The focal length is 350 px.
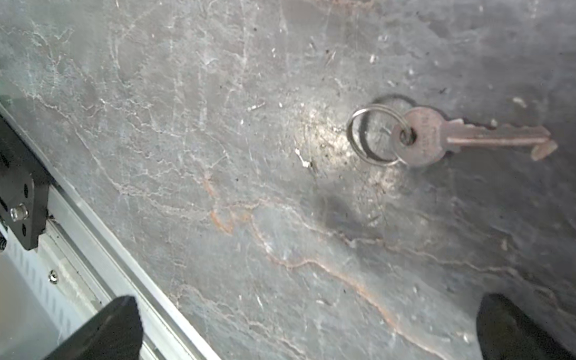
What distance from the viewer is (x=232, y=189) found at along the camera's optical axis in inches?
6.23

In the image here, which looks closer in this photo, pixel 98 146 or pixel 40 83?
pixel 98 146

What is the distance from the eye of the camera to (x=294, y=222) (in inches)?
5.62

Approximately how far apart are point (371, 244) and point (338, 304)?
0.096ft

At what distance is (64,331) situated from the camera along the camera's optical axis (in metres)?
0.305

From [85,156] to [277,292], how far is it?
150 mm

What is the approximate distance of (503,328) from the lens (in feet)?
0.288

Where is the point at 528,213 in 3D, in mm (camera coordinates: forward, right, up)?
(94, 65, -8)

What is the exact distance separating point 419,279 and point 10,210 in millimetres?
310

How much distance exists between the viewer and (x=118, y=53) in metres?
0.182

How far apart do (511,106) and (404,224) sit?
47mm

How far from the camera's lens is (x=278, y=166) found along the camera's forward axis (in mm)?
140

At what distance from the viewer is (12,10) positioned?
23.9cm

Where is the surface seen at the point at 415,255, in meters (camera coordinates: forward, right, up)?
(0.117, 0.041, -0.022)

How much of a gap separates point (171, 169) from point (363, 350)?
114 millimetres

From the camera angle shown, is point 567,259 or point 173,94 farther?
point 173,94

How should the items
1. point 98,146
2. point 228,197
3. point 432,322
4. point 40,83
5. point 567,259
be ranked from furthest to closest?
point 40,83 > point 98,146 > point 228,197 > point 432,322 > point 567,259

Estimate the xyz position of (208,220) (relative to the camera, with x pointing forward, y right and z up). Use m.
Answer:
(0.173, -0.036, -0.016)

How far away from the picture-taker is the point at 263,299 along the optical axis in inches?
6.50

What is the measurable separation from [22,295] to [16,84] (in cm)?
17.8

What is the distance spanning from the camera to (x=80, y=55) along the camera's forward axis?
20.3cm

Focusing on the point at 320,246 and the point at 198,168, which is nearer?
the point at 320,246

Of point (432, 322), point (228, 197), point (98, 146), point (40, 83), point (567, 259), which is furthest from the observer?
point (40, 83)
